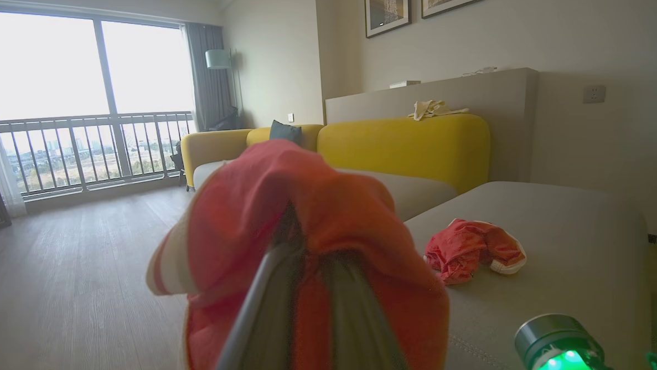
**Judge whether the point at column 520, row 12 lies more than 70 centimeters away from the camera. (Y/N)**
Y

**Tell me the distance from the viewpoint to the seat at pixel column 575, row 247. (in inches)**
Along the camera's viewing axis, the seat at pixel column 575, row 247 is 24.1 inches out.

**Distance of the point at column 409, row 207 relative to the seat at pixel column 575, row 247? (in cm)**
The distance from the seat at pixel column 575, row 247 to the point at column 409, row 207 is 51.5 centimeters.

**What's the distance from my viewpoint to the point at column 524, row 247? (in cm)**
Looking through the camera, the point at column 524, row 247 is about 62.4 centimeters away.

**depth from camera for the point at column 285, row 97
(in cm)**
Relative to the camera, the point at column 285, row 97 sits at a depth of 277.8 centimeters.

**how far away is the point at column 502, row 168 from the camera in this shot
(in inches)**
The point at column 502, row 168 appears at a camera distance of 55.8 inches.

